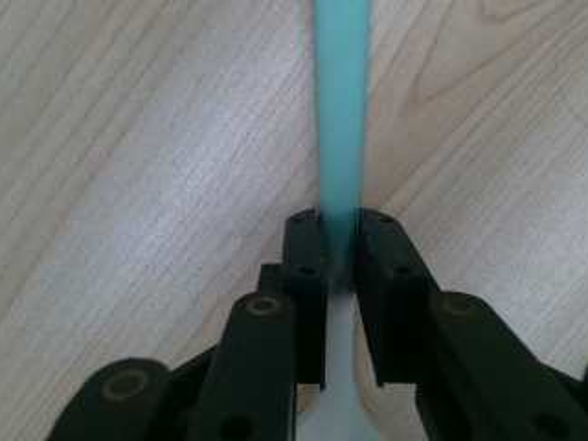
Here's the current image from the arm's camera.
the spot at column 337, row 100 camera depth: 8.6 cm
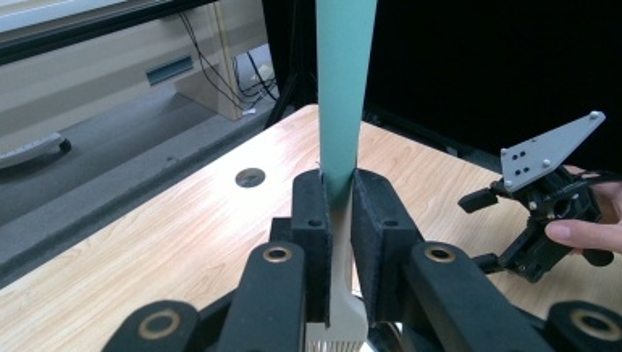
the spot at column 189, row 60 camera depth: 152.5 cm
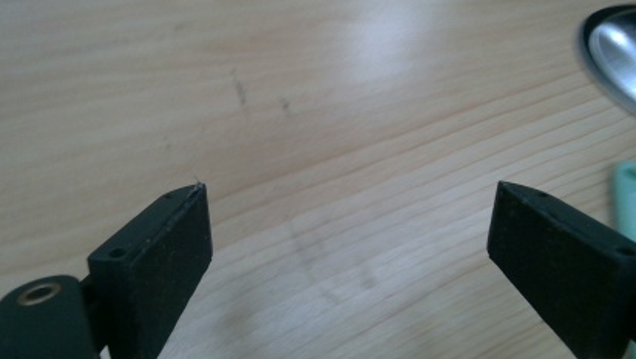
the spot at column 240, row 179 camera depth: 15.7 cm
